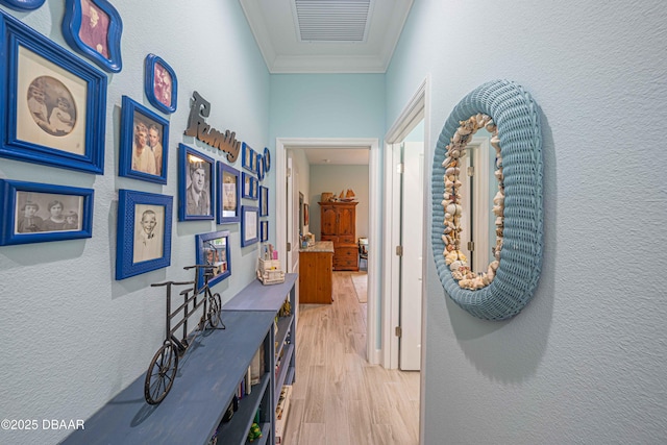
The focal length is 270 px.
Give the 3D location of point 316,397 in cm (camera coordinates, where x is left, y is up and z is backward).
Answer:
(13, -131, -205)

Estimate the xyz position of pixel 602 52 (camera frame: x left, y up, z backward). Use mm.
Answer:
(-492, 310, -501)

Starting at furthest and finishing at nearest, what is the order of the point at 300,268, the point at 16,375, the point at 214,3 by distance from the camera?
the point at 300,268 → the point at 214,3 → the point at 16,375

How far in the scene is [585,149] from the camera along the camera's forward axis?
21.2 inches

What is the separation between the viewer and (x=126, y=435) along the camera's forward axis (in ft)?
2.00

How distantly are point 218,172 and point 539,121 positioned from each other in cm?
126

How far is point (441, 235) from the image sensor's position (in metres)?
1.12

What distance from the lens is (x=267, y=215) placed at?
91.2 inches

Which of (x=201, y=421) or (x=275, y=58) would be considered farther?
(x=275, y=58)

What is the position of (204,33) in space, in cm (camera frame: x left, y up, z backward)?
(57, 84, -122)

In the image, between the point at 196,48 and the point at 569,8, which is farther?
the point at 196,48

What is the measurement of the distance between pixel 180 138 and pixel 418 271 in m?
2.02

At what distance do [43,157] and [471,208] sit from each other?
3.90 ft

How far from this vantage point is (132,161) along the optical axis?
0.77 m

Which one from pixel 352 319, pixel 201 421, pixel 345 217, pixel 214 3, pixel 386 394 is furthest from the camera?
pixel 345 217

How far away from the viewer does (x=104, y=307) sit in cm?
70

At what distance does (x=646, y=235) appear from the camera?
44 centimetres

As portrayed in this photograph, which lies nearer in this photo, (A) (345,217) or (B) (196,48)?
(B) (196,48)

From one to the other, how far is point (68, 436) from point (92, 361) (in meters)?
0.15

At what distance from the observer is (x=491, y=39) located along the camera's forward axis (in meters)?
0.85

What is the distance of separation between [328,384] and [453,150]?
2.03 metres

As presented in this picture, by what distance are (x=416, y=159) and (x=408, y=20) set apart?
0.99 metres

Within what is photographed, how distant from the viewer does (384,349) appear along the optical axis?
7.97ft
